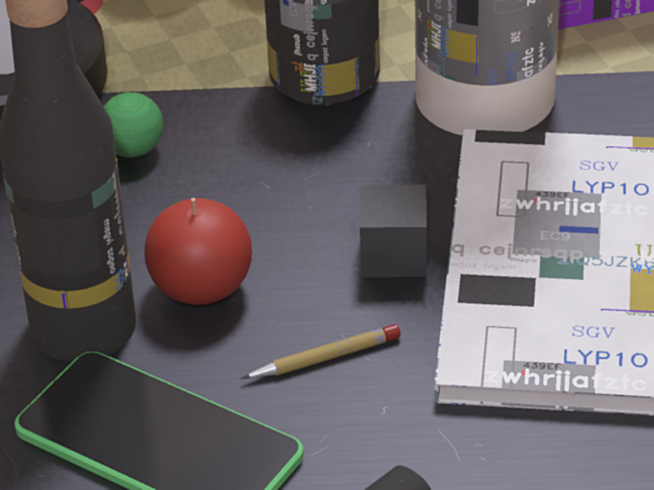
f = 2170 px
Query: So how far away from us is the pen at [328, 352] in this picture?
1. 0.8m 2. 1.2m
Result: 2
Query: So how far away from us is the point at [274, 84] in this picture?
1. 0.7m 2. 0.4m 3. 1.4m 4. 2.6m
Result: 3
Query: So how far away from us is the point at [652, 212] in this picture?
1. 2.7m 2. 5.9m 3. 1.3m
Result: 3
